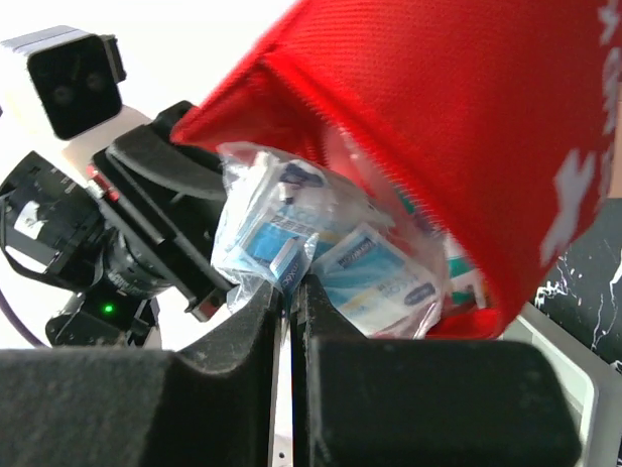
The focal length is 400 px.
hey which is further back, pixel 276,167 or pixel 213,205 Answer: pixel 213,205
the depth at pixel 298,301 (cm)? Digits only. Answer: 12.0
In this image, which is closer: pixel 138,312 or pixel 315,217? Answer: pixel 315,217
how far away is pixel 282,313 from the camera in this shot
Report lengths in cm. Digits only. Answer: 12.6
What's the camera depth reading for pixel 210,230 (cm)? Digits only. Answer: 19.8
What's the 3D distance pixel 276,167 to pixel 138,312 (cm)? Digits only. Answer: 21.6
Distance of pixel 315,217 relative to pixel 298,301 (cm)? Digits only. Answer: 2.9
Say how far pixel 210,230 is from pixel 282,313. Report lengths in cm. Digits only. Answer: 8.7
